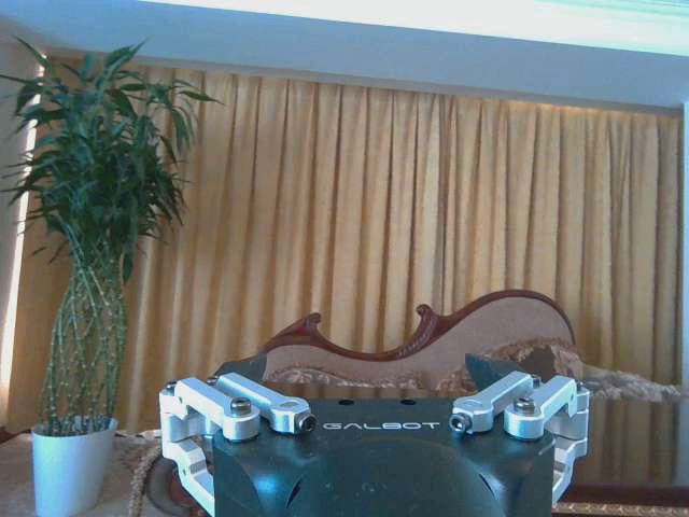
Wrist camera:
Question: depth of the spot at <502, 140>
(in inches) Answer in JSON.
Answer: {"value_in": 111.7}

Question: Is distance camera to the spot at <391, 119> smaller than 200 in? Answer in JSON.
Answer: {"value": true}

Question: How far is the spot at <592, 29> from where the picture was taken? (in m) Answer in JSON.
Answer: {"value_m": 2.003}

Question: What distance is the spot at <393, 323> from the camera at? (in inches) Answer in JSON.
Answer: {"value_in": 105.1}

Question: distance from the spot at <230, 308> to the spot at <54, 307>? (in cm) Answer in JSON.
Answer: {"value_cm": 103.0}

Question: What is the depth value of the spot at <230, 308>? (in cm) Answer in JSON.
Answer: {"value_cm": 264.9}

